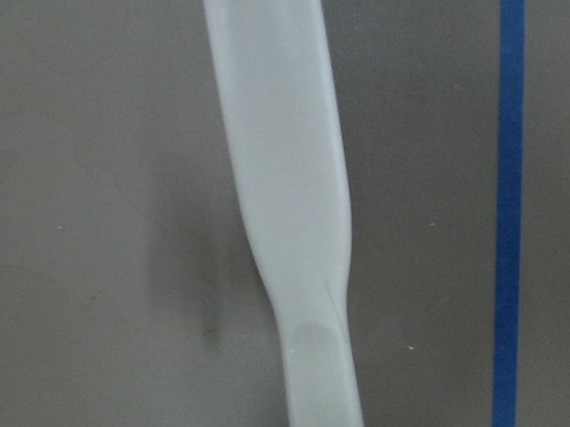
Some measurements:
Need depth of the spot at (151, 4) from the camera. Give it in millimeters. about 206 millimeters
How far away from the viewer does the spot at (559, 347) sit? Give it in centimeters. about 20.0 centimeters
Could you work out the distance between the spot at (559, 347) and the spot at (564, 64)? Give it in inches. about 4.8 inches
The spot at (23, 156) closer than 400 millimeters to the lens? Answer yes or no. yes
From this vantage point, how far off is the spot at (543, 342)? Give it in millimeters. about 201 millimeters
